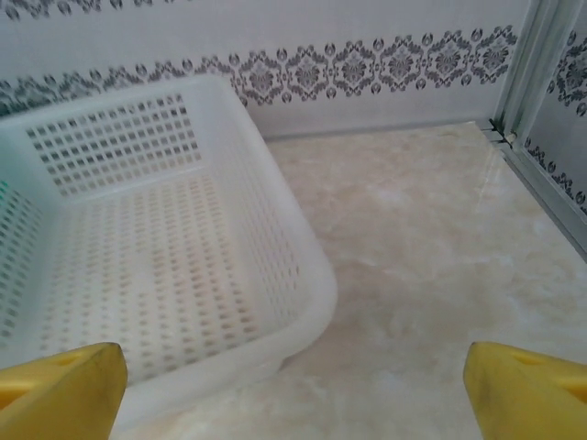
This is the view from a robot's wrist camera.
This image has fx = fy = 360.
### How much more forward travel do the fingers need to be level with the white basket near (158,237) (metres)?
0.253m.

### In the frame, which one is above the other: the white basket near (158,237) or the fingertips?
The white basket near (158,237).

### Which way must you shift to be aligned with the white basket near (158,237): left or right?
Left.

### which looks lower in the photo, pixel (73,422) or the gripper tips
Pixel (73,422).

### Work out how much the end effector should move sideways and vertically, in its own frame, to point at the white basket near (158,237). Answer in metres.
Left: 0.136m and down: 0.098m.

